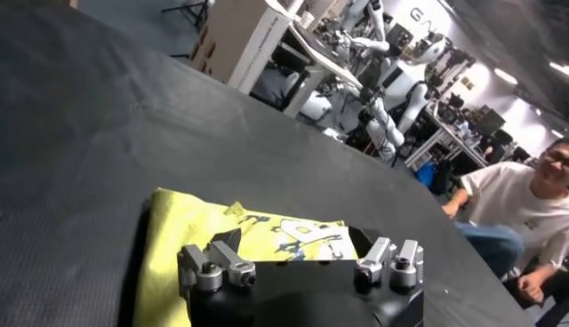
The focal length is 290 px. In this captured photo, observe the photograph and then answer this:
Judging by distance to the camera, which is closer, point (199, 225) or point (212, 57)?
point (199, 225)

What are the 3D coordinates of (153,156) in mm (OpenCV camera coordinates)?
(-157, -9, 347)

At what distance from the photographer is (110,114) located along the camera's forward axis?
1.158 ft

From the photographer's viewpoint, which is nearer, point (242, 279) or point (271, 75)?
point (242, 279)

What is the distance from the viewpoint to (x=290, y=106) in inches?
71.60

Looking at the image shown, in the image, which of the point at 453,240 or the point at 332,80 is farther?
the point at 332,80

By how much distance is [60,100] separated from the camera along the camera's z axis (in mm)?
323

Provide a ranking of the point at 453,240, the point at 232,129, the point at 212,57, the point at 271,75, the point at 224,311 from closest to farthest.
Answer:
the point at 224,311 → the point at 232,129 → the point at 453,240 → the point at 212,57 → the point at 271,75

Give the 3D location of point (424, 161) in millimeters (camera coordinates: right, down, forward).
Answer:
(1792, -41, 3751)

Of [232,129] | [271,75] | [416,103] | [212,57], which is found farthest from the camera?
[271,75]

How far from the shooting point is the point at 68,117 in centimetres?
31.3

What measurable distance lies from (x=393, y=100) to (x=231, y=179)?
2.009m

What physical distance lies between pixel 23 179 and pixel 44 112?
0.093 meters

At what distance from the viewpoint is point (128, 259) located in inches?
9.82

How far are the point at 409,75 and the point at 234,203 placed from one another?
2.073 meters

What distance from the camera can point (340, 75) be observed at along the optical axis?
152.9cm

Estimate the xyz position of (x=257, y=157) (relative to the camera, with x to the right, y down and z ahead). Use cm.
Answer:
(-4.5, -1.1, 47.6)

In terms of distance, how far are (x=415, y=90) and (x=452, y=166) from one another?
2.015m

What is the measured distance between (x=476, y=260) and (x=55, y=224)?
2.846 ft

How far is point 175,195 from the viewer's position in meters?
0.301

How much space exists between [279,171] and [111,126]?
0.821 ft

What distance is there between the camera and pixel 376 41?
9.160 ft

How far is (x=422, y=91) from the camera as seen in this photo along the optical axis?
77.67 inches
